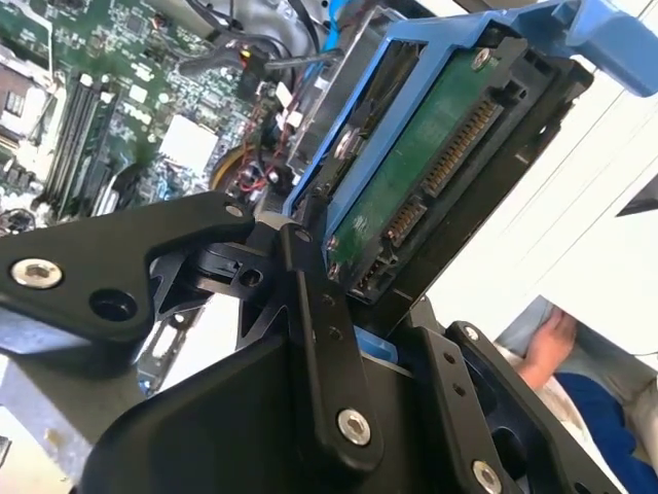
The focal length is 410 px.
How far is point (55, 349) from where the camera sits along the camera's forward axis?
6.2 centimetres

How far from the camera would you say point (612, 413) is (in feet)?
3.298

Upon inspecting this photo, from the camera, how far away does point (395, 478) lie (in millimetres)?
70

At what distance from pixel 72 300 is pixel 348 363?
0.159 ft

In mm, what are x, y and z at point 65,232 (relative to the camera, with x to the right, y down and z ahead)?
(-49, -2, 75)

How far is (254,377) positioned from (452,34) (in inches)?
4.05

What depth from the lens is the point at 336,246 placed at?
12.9cm

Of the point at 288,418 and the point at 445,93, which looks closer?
the point at 288,418

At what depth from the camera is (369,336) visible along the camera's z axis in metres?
0.113

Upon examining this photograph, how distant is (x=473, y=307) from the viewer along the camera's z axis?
554 mm

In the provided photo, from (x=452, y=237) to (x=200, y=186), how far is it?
374 millimetres

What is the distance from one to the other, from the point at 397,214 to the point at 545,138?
3.8cm

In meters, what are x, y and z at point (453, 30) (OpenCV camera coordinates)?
(0.035, -0.060, 0.113)

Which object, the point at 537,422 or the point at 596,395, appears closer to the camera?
the point at 537,422

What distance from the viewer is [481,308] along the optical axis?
55.7 cm

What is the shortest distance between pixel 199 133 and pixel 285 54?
0.114 metres

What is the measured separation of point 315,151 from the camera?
11.66 inches

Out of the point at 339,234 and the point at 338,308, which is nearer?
the point at 338,308

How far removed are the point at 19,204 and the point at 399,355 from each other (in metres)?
0.486

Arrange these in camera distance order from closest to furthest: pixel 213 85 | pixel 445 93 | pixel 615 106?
pixel 445 93 → pixel 213 85 → pixel 615 106

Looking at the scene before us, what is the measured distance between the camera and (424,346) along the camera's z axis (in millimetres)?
100

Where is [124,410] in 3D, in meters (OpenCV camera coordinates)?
(-0.032, 0.026, 0.063)

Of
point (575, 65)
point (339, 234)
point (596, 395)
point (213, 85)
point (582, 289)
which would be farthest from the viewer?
point (596, 395)
